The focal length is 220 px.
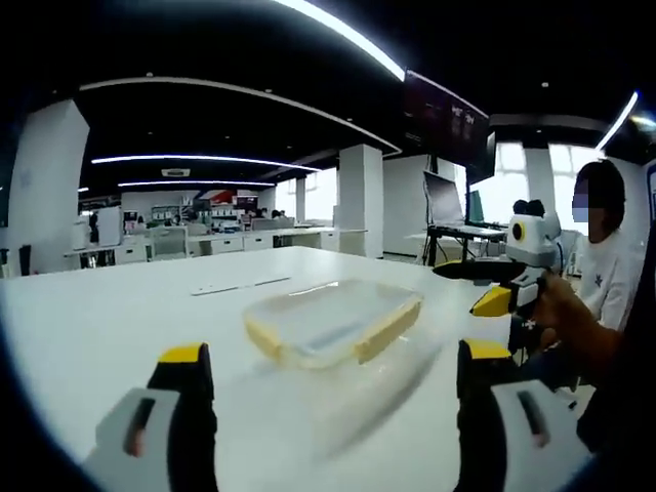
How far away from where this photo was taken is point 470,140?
847 mm

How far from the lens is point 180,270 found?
2.244 ft

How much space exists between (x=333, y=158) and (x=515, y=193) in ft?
14.888

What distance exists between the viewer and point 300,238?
11.714 feet

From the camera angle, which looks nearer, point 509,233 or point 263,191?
point 509,233

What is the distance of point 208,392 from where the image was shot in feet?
0.214

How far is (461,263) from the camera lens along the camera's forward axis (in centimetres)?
29.3

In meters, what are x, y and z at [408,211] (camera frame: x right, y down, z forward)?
(1.817, -0.816, 4.979)

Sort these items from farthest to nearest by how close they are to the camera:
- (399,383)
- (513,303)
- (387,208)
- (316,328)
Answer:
(387,208)
(316,328)
(399,383)
(513,303)

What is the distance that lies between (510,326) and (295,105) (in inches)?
139.88

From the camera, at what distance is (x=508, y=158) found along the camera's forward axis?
10.578ft

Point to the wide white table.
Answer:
(103,308)

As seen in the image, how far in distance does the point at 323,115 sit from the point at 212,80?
1.910m

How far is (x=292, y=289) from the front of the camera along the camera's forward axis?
21.00 inches

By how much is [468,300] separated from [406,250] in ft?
16.043

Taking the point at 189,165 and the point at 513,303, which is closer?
the point at 513,303

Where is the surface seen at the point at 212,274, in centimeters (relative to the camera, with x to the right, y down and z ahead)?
(-41.0, 9.8, 64.9)

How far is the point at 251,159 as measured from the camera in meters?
4.986
